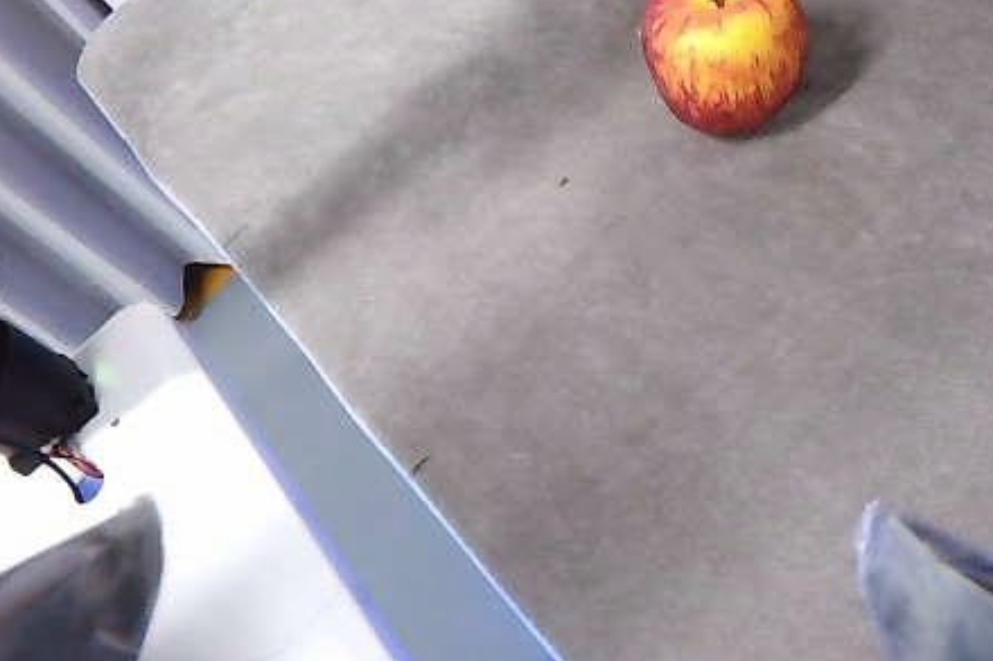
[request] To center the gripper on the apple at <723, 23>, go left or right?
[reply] right
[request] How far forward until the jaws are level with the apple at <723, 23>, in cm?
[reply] 32.4
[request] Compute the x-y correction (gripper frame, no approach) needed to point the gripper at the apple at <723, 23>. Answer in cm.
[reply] right 8.5, then up 4.0
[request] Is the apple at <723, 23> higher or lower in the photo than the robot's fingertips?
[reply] higher
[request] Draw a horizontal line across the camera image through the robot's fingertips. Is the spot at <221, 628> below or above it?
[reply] below
